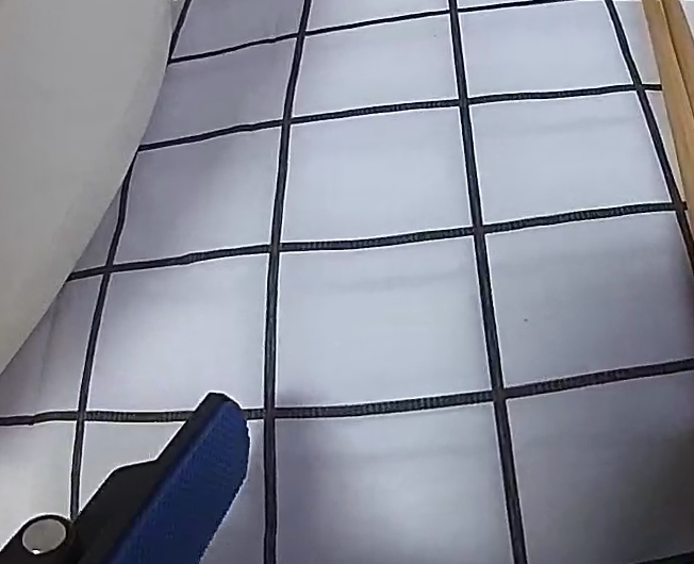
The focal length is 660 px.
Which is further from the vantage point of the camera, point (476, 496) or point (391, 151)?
point (391, 151)

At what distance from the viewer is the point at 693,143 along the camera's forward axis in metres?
0.139

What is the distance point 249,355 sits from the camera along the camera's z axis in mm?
142

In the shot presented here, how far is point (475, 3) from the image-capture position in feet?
0.594

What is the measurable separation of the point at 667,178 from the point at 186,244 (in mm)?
118

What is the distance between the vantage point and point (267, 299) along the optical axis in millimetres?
147

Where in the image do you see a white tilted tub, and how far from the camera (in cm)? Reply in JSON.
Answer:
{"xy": [5, 104], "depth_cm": 11.3}

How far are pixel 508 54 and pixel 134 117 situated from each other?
10.4cm

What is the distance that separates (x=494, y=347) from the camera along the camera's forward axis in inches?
5.13

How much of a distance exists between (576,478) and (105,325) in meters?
0.112

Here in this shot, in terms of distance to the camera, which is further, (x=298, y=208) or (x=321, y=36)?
(x=321, y=36)

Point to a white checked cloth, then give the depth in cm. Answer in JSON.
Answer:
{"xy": [400, 189], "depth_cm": 15.4}

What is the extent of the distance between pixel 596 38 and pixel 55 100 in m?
0.142

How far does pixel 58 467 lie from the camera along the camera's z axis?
139 millimetres

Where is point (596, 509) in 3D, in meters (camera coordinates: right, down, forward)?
(0.044, 0.043, 0.110)

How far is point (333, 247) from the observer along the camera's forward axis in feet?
0.492

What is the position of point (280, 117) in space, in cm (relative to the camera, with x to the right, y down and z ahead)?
(-1.9, -4.4, 17.4)

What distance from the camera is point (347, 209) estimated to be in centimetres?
15.4

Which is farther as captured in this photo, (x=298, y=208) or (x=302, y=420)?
(x=298, y=208)
